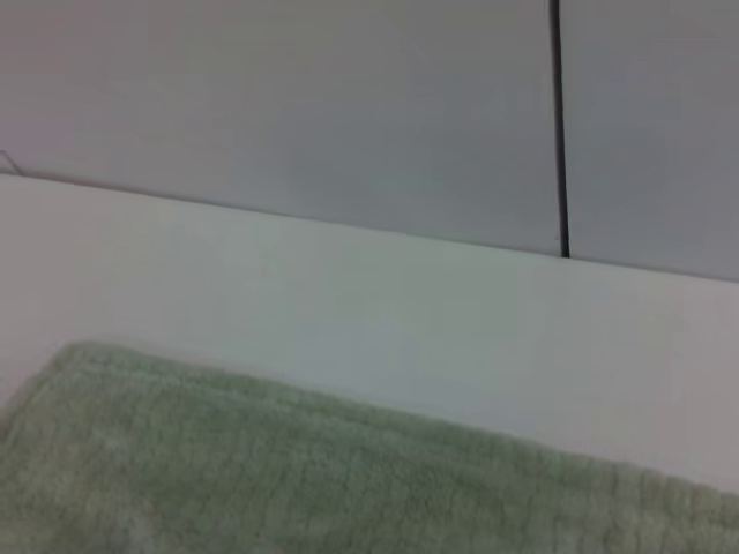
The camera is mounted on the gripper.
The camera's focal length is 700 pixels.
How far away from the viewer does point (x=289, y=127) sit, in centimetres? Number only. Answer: 34
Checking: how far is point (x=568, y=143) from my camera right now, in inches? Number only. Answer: 11
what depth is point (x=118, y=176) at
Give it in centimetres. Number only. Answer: 44
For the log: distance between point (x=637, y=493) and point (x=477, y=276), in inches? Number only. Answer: 5
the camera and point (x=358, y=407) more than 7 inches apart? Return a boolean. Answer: true
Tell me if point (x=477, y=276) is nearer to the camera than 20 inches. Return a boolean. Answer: true
